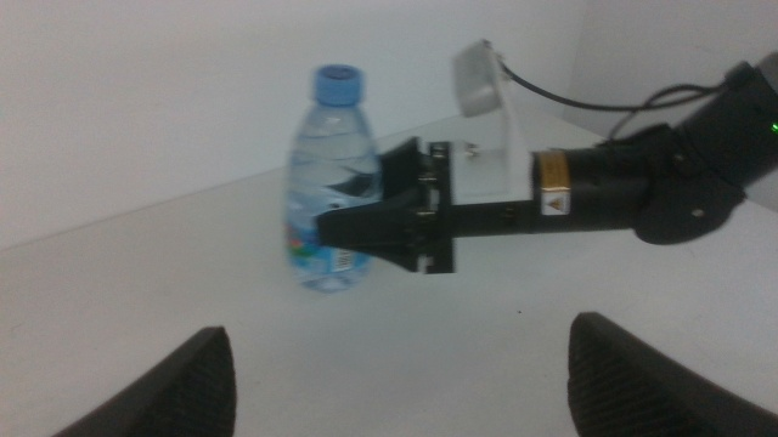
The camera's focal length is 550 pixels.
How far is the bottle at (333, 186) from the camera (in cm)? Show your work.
True size ~ 14.9 cm
Opposite edges: (319, 289), (351, 65)
Size in the image = sqrt((351 - 319)**2 + (289 - 65)**2) = 226 px
Distance from the camera = focal length * true size / size in the image = 550 * 14.9 / 226 = 36.3 cm
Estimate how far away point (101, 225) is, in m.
0.59
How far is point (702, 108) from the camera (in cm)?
31.8
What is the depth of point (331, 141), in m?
0.35
